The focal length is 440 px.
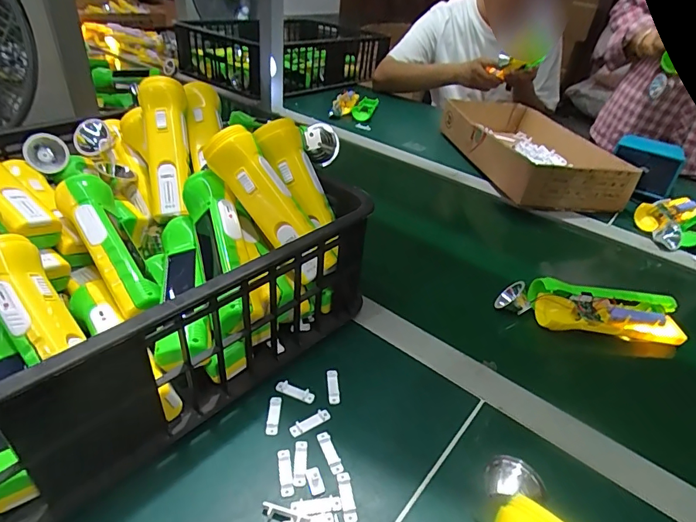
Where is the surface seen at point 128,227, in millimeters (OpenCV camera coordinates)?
(-231, -35, 466)

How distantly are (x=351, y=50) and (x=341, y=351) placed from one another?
4.131 ft

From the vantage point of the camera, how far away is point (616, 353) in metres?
0.528

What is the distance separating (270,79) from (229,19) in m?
0.448

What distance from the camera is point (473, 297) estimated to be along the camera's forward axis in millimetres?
548

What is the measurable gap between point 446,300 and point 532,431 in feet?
0.602

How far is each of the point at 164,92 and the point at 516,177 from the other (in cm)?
56.4

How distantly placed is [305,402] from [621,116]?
1.145 m

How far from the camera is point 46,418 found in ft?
0.868

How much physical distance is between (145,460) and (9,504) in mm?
85

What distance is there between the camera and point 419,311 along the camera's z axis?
1.776 feet

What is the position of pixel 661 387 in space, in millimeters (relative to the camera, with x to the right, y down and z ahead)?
(348, 141, 492)

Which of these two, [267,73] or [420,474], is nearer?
[420,474]

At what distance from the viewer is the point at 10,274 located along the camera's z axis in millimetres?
353

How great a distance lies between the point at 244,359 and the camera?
0.404 meters

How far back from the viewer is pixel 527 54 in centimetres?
130.0

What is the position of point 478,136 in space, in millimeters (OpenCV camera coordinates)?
(266, -255, 905)

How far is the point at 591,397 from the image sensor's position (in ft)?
1.685

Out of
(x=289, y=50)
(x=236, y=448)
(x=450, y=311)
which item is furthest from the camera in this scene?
(x=289, y=50)

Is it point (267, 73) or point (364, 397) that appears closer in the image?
point (364, 397)

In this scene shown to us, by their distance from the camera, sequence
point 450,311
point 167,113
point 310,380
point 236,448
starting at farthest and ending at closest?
point 450,311 > point 167,113 > point 310,380 > point 236,448

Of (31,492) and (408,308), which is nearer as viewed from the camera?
(31,492)

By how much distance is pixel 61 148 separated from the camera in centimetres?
51.9
